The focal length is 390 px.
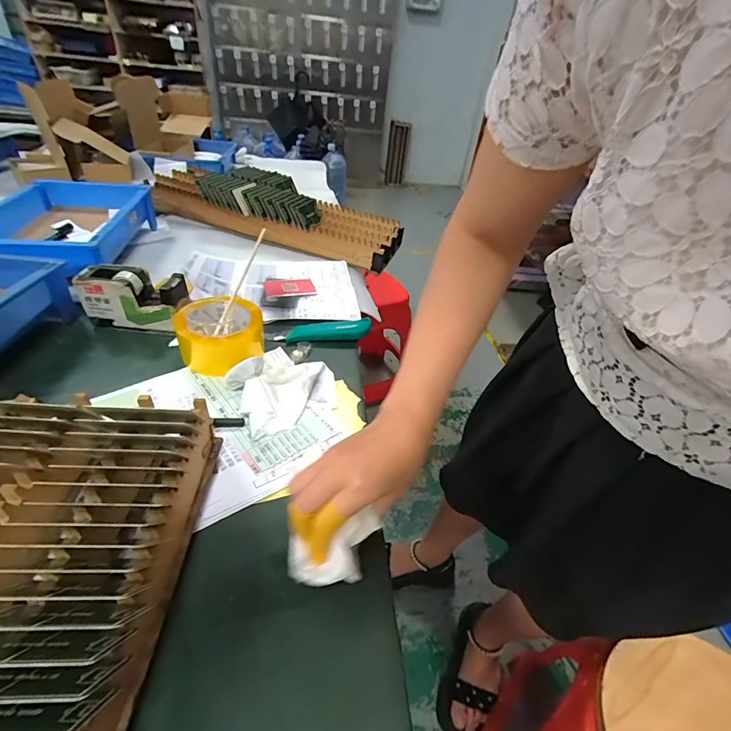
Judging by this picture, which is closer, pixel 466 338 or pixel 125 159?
pixel 466 338

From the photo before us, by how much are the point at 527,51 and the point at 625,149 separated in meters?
0.09

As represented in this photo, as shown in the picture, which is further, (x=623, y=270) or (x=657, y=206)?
(x=623, y=270)

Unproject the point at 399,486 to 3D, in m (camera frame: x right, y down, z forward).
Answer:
(0.030, 0.104, 0.337)

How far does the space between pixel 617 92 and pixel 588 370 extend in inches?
11.59

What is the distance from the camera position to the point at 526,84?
0.780 ft

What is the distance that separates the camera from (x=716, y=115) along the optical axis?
169mm

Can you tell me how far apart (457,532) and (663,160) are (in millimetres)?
861

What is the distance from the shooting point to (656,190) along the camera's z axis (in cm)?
19.7

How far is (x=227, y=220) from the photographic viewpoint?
824 millimetres

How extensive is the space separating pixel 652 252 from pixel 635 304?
35mm

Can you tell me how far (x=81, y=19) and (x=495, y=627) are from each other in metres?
2.95

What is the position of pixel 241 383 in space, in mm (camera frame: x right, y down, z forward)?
(-152, 22, 480)

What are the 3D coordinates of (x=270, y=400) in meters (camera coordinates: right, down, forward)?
(-0.114, 0.042, 0.469)

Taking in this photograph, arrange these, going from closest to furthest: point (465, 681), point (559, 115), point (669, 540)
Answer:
point (559, 115)
point (669, 540)
point (465, 681)

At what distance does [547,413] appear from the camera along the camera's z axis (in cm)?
52.3

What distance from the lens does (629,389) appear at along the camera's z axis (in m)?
0.38

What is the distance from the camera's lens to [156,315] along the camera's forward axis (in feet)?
1.78

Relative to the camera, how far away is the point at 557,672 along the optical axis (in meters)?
0.95

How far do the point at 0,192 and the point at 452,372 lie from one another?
1.24 meters

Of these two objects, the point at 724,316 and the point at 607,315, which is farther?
the point at 607,315

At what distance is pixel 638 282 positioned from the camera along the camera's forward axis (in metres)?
0.23

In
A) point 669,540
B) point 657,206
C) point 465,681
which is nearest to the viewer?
point 657,206
